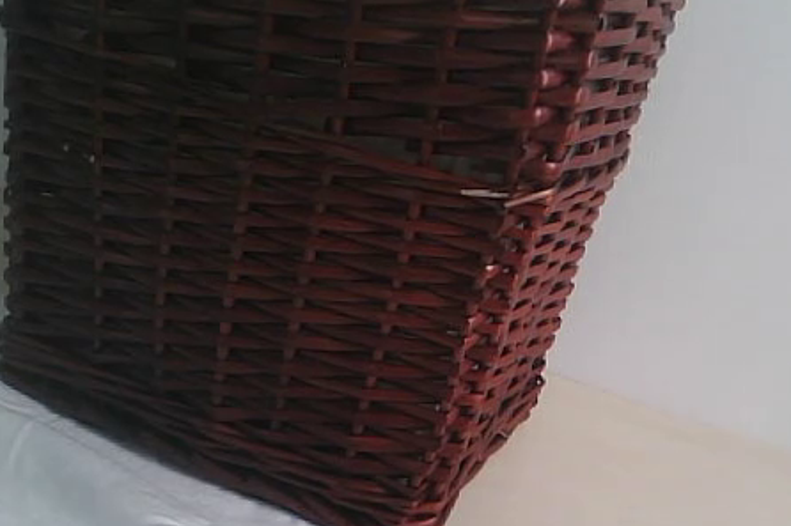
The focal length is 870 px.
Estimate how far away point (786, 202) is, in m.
0.623
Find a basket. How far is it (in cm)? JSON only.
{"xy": [309, 190], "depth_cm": 39.4}
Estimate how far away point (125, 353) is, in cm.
46.9
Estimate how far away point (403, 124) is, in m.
0.369
